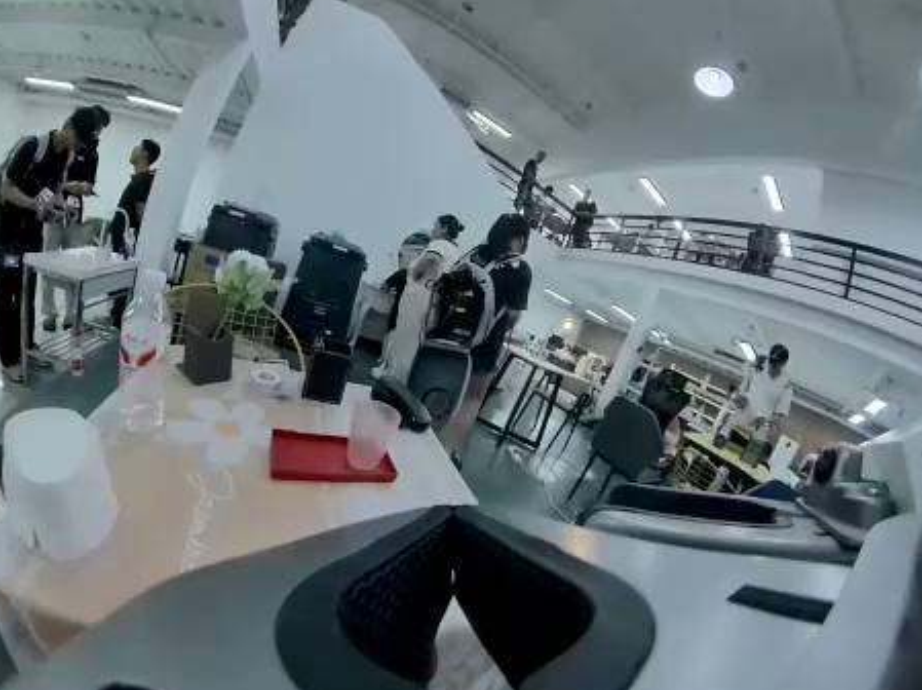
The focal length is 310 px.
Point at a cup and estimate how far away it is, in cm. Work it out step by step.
Position in the image: (374, 419)
Edge pixels: (367, 469), (378, 404)
Apparent size = √((378 - 367)² + (469 - 404)²) = 66 px
Physical size ≈ 10.6 cm
Distance = focal length · physical size / apparent size = 310 · 10.6 / 66 = 49.8 cm
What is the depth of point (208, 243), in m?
1.959
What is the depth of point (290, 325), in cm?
247.5
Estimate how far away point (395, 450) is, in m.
0.567
